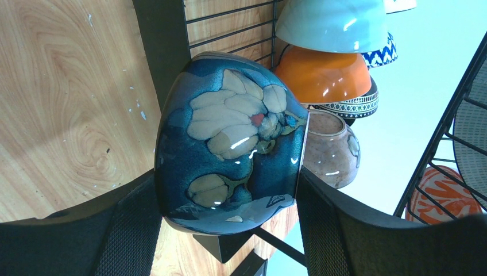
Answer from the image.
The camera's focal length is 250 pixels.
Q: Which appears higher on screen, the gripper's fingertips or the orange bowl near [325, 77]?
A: The orange bowl near [325, 77].
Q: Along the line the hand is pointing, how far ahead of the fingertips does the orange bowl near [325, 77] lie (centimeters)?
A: 13.1 centimetres.
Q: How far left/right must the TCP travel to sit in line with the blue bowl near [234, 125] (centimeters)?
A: Right by 0.3 centimetres.
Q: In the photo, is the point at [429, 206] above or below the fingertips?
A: Below.
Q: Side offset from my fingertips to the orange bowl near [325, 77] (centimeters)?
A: Right by 9.3 centimetres.
